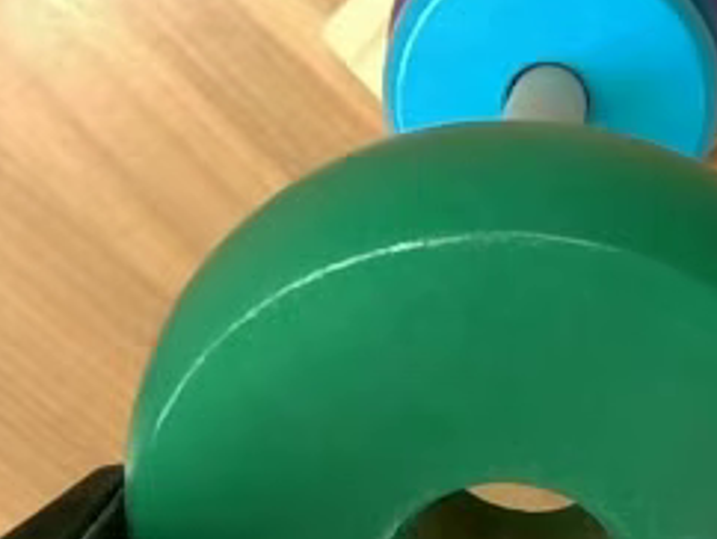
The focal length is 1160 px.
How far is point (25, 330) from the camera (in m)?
0.317
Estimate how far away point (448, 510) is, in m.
0.097
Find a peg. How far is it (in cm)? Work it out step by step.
Pixel: (549, 93)
Endpoints: (511, 94), (585, 94)
Size in the image = 585 - 511 = 74 px
Real size: about 1.3 cm
Distance = focal length * real size / size in the image = 1160 * 1.3 / 74 = 20.4 cm
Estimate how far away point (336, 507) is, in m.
0.079
